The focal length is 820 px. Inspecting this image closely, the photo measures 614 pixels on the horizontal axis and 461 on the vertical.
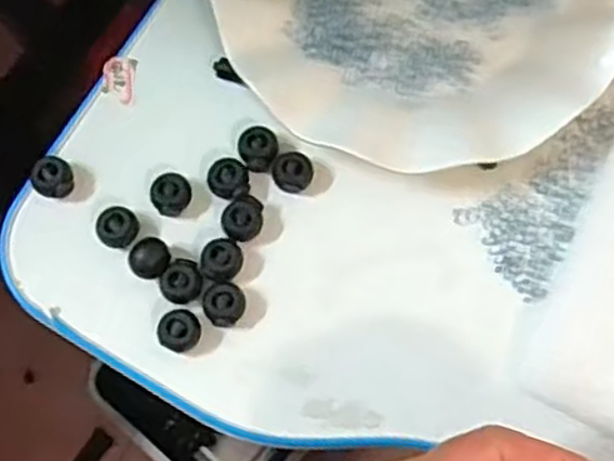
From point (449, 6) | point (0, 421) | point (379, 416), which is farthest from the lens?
point (0, 421)

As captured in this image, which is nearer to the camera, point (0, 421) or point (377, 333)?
point (377, 333)

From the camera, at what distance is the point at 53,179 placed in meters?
0.358

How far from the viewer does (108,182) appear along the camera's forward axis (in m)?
0.368

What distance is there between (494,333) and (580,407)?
4.5 centimetres

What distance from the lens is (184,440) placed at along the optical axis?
0.922m

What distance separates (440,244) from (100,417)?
0.729 meters

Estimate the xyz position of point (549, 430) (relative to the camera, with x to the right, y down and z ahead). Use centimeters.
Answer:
(10.0, 8.2, 34.0)

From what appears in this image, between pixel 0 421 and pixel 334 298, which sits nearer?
pixel 334 298

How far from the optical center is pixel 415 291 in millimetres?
351

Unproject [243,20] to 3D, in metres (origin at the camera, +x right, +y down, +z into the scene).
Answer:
(-0.029, -0.094, 0.369)

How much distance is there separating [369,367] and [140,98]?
16.0cm

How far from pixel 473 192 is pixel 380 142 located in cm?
4.8

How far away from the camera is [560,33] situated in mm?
370

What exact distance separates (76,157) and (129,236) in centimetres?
4.9

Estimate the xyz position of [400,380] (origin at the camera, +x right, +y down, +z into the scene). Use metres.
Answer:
(0.039, 0.062, 0.343)

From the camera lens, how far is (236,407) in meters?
0.343

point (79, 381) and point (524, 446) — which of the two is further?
point (79, 381)

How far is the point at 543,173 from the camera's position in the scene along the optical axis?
0.367 meters

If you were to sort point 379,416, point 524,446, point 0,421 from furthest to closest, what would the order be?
point 0,421
point 379,416
point 524,446

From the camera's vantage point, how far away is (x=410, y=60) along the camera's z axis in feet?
1.235

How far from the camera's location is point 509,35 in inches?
14.82

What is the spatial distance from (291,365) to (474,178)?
0.379ft
